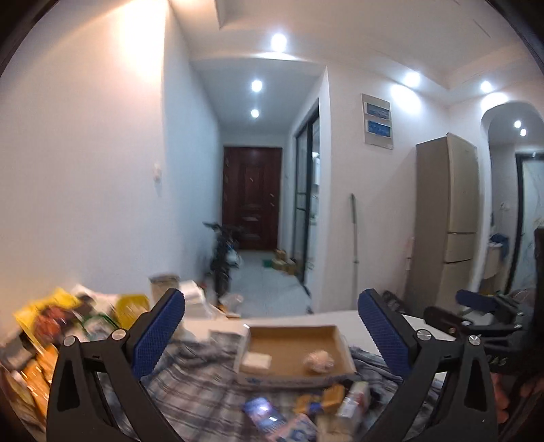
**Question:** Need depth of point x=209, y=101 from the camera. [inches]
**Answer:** approximately 95.2 in

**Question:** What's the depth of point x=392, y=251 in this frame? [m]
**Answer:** approximately 1.713 m

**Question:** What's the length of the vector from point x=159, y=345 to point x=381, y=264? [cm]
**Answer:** approximately 196.8 cm

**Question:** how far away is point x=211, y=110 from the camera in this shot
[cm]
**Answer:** approximately 259.3 cm

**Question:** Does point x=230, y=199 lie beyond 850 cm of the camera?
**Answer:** no

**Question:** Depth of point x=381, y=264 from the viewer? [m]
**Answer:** approximately 1.714 m

